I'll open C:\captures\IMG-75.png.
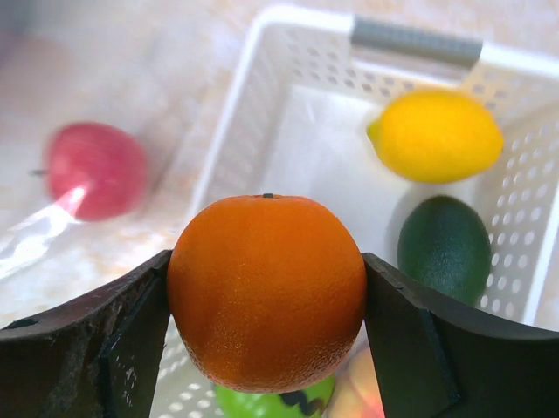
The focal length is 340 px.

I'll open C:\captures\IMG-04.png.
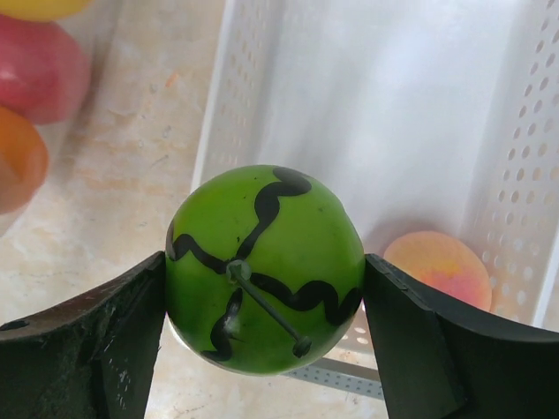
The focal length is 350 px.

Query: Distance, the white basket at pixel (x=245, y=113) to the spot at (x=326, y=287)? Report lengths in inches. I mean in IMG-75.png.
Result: 6.7
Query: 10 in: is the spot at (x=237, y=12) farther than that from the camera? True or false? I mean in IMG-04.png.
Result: false
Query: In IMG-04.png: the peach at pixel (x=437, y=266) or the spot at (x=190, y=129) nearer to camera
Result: peach at pixel (x=437, y=266)
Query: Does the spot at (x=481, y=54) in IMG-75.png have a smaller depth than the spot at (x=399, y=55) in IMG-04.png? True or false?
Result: true
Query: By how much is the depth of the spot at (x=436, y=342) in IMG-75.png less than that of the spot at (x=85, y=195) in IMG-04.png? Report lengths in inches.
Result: 8.7
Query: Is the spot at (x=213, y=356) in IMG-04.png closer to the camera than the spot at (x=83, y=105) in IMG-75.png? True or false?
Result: true
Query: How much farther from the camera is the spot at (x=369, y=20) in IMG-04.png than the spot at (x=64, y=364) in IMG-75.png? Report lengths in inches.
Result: 7.8
